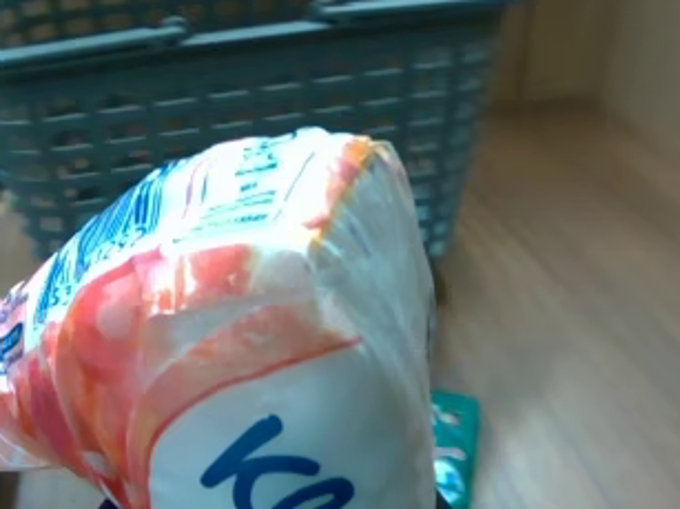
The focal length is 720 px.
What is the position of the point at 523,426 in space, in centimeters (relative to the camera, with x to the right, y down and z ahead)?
(13.3, 12.5, 54.1)

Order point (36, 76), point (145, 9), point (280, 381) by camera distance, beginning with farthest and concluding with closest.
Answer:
point (145, 9) > point (36, 76) > point (280, 381)

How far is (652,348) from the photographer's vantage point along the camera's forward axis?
0.609 metres

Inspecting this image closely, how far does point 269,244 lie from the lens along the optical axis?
2.33 inches

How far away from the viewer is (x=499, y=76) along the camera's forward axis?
988 mm

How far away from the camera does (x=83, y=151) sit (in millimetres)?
467

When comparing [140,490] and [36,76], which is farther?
[36,76]

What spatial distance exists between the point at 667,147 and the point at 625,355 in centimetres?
40.3

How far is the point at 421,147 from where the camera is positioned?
0.556 meters

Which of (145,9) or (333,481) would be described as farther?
(145,9)

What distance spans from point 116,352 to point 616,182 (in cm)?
84.2

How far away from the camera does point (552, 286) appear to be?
678mm

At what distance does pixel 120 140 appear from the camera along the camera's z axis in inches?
18.49

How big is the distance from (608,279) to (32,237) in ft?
1.656

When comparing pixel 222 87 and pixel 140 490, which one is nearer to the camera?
pixel 140 490

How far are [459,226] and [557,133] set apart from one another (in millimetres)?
265

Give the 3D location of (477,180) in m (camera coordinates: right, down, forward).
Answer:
(0.156, -0.086, 0.839)

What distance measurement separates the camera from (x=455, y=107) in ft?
1.774

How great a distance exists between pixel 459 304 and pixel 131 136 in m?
0.332

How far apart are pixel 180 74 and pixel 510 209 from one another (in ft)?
1.464

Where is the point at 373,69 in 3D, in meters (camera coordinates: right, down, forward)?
(0.022, -0.128, 0.496)

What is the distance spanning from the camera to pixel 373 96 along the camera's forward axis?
51.1 cm

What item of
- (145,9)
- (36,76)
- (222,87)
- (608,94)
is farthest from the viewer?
(608,94)
